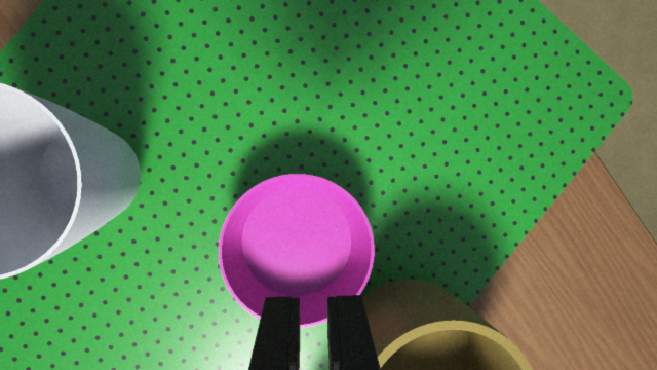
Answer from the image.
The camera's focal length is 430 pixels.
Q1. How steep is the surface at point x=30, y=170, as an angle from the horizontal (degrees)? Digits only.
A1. 82

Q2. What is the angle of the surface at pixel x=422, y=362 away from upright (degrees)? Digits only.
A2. 90

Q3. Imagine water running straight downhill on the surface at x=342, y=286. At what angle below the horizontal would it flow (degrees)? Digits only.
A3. 71

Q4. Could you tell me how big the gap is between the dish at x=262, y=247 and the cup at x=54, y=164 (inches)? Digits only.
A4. 2

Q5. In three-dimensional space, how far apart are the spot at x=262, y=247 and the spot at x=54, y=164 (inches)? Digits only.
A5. 5

